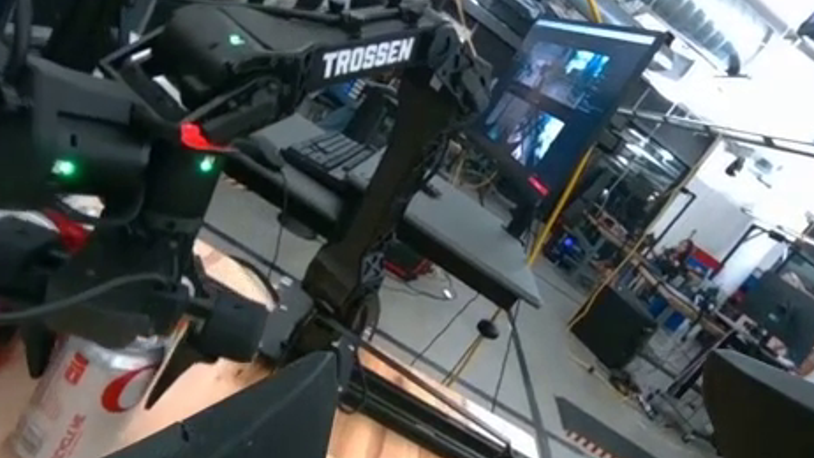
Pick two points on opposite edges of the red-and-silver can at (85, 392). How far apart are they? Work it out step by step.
Real size ≈ 6.4 cm
Endpoints: (46, 371), (131, 418)
Size in the image = √((131 - 46)² + (418 - 371)²) = 97 px
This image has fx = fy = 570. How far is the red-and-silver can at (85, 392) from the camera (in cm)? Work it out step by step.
Distance = focal length × real size / size in the image = 570 × 6.4 / 97 = 37.6 cm
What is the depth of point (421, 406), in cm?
77.8
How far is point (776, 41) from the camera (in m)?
4.353
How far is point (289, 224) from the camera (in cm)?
109.6
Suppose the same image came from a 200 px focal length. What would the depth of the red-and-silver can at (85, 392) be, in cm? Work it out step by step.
Distance = focal length × real size / size in the image = 200 × 6.4 / 97 = 13.2 cm
